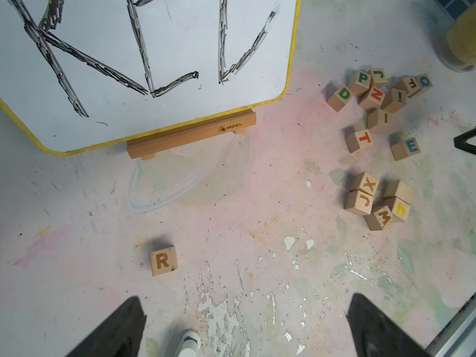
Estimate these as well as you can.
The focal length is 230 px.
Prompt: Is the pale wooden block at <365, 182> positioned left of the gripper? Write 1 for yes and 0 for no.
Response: 0

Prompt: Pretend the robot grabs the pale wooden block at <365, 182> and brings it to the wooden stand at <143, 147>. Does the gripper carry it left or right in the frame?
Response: left

